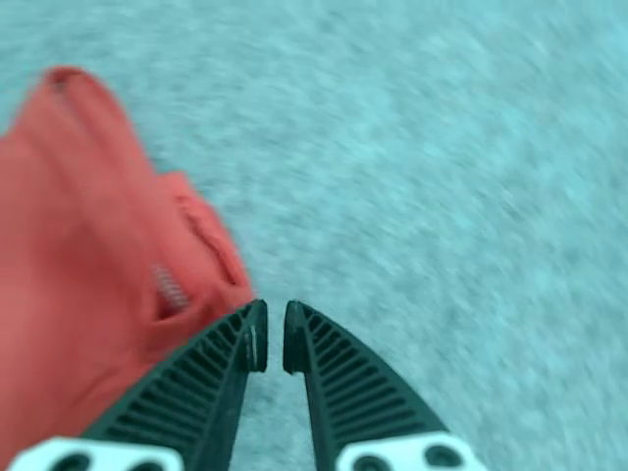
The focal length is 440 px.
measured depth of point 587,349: 15.9 centimetres
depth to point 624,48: 17.8 centimetres
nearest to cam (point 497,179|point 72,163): point 72,163
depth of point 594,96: 17.6 centimetres
